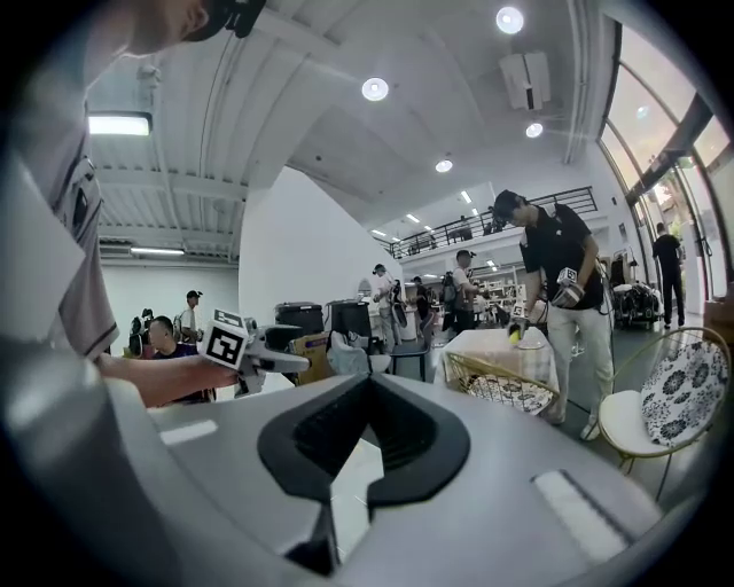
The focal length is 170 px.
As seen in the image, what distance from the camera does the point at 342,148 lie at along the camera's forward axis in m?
4.34

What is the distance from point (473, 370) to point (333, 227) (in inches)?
125.68

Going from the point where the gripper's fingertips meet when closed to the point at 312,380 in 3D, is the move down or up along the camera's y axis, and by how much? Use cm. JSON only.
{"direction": "down", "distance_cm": 91.6}

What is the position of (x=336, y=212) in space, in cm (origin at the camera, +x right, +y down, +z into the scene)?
(-71.8, -157.1, 338.8)

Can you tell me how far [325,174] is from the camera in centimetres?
542.6

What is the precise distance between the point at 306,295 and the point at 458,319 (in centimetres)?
266.2

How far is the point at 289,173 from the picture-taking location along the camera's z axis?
256.8 cm

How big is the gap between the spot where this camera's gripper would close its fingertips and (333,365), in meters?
1.52

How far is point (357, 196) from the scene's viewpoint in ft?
22.48

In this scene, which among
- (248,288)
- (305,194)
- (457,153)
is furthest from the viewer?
(457,153)

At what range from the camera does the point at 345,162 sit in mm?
4949

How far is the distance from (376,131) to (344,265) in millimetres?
3964

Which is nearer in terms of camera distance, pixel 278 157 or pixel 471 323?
pixel 278 157

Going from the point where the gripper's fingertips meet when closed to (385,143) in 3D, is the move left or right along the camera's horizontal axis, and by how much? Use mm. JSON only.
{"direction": "right", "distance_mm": 440}

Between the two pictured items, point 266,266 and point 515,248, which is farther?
point 515,248

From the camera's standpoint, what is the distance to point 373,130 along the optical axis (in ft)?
12.31

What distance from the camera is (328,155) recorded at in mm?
4545

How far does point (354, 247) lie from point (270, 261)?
2102 millimetres

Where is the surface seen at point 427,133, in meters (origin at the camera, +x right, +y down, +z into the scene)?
(1.556, -4.314, 3.742)

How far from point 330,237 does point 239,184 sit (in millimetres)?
1760

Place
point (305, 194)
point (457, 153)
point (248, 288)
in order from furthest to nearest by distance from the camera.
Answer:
point (457, 153) > point (305, 194) > point (248, 288)

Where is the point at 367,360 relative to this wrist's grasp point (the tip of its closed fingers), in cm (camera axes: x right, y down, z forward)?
(-2.1, 50.3, 116.4)

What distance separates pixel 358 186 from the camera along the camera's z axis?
623.1 cm

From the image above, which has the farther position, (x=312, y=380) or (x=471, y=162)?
(x=471, y=162)

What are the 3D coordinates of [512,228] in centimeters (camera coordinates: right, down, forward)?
(421.1, -178.4, 419.3)

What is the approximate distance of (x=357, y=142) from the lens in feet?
13.70

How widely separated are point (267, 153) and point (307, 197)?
65.02 inches
